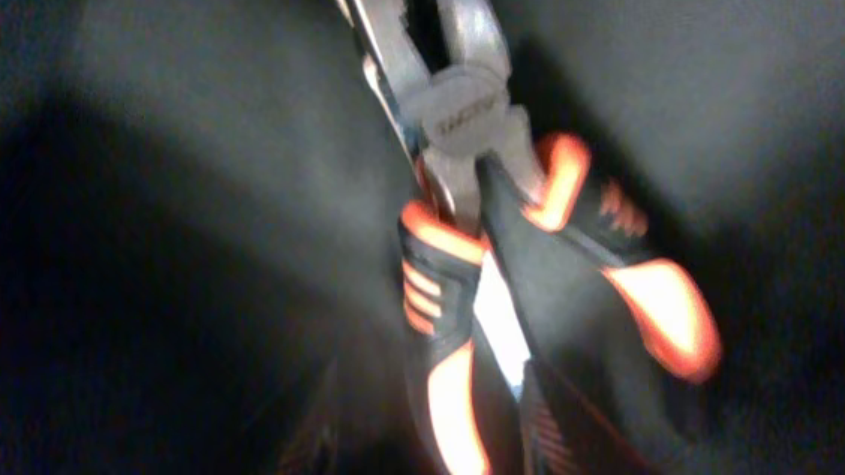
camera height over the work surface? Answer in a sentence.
The camera is 10.9 centimetres above the work surface.

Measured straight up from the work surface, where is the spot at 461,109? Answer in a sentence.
Measured up from the work surface, the spot at 461,109 is at 1.8 centimetres.

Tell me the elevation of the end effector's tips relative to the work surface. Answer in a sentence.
To bring its tips level with the work surface, the hand must descend 3.7 centimetres.

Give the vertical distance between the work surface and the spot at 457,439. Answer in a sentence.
Relative to the work surface, the height of the spot at 457,439 is 3.9 centimetres.

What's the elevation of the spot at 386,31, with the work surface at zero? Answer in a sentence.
The spot at 386,31 is 1.6 centimetres above the work surface.

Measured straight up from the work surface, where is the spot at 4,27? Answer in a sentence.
Measured up from the work surface, the spot at 4,27 is at 2.2 centimetres.

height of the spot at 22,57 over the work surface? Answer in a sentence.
Measured up from the work surface, the spot at 22,57 is at 1.5 centimetres.

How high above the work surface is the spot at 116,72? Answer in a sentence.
Relative to the work surface, the height of the spot at 116,72 is 0.0 centimetres.

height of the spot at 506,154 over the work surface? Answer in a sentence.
Measured up from the work surface, the spot at 506,154 is at 1.7 centimetres.

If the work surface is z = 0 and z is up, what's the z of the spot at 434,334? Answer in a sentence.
Measured up from the work surface, the spot at 434,334 is at 3.4 centimetres.

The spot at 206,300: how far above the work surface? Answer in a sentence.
Measured up from the work surface, the spot at 206,300 is at 0.0 centimetres.

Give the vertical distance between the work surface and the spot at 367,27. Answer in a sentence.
The spot at 367,27 is 1.6 centimetres above the work surface.

